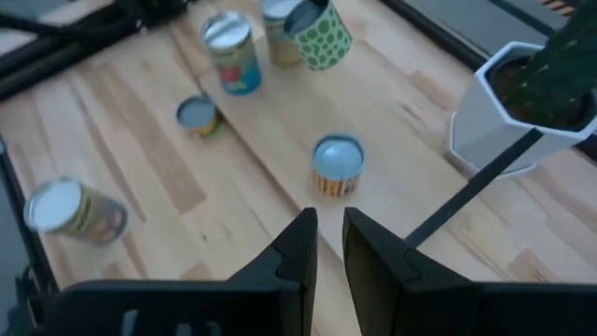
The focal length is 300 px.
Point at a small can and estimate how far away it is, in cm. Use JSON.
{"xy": [67, 209], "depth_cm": 36.1}
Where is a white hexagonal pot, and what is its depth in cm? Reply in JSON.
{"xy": [483, 132], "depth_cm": 37.2}
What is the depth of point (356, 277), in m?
0.088
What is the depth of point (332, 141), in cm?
38.3
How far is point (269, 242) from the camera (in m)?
0.431
